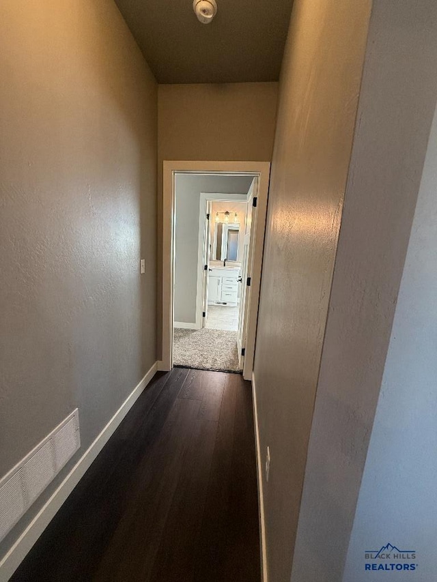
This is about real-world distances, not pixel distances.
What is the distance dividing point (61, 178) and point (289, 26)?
65.4 inches

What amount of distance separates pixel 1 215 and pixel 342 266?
1.15 meters

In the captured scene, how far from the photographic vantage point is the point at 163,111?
2.12 metres

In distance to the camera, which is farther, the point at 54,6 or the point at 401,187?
the point at 54,6

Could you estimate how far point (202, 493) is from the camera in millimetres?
1334

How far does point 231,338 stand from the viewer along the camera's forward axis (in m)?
3.58

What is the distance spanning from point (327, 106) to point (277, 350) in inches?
36.4

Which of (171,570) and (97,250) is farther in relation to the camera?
(97,250)

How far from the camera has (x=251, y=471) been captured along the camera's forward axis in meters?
1.48

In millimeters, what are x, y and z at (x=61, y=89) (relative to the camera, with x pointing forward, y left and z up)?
(1083, 727, 935)

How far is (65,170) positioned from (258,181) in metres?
1.58

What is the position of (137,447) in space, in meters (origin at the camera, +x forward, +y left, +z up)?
(1.62, 0.56, -1.09)

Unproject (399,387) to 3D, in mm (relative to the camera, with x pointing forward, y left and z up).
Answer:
(551, -427, -229)

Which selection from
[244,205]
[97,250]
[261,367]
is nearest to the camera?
[97,250]

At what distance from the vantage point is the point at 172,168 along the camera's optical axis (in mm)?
2180

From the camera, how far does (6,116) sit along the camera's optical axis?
85 cm

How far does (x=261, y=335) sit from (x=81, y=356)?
1.29m

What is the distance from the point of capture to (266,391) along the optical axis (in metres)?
1.39

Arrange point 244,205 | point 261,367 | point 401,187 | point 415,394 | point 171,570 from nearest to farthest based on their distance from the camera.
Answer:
point 401,187 < point 415,394 < point 171,570 < point 261,367 < point 244,205

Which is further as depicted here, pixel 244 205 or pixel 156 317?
pixel 244 205

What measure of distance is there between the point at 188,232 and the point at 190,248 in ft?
0.82

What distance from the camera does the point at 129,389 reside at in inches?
77.4

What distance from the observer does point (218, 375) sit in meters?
2.55
